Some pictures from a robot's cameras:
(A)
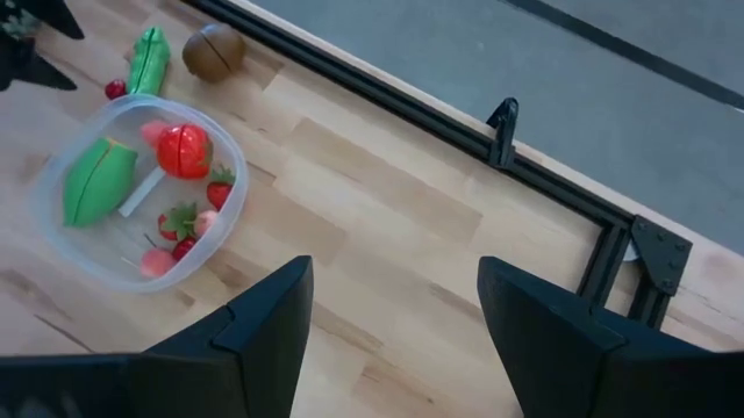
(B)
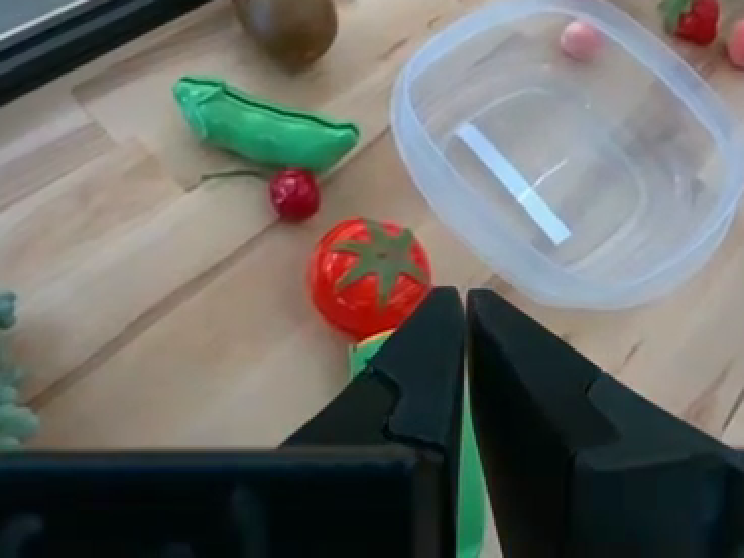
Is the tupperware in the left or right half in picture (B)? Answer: Right.
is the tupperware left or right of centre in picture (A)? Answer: Left.
